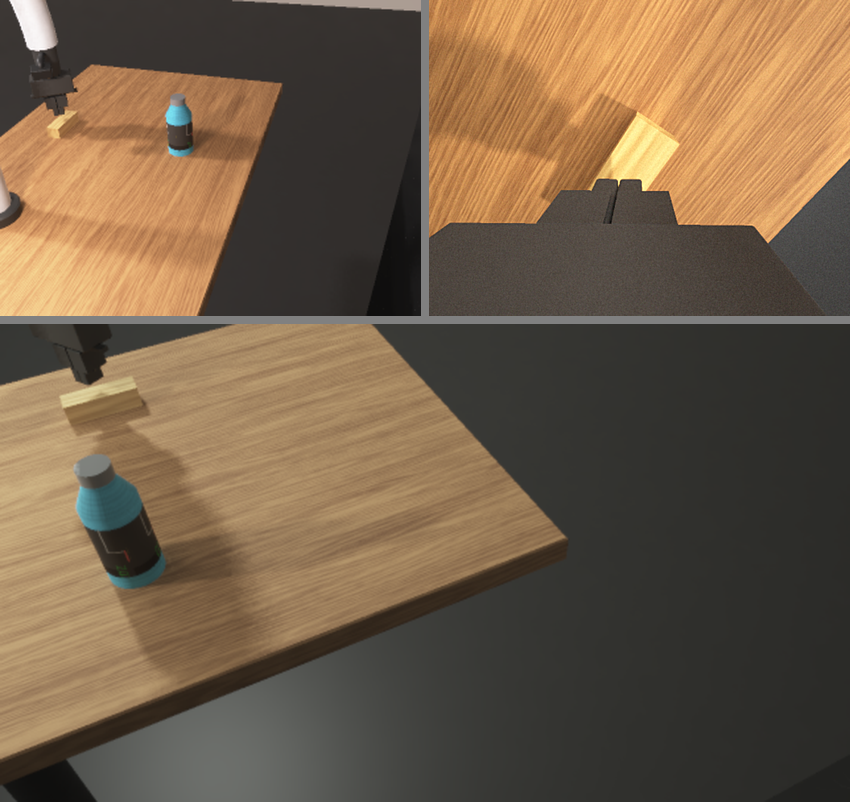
depth of the block @ (639,153): 13.4 centimetres
closest between the spot at (635,37) and the spot at (498,205): the spot at (635,37)
the spot at (498,205)–the block @ (639,153) distance: 11.4 centimetres
point-to-point distance the spot at (602,136)–the spot at (743,215): 11.5 centimetres
the spot at (831,2) depth: 13.3 centimetres
the spot at (816,117) distance from lens: 15.1 centimetres
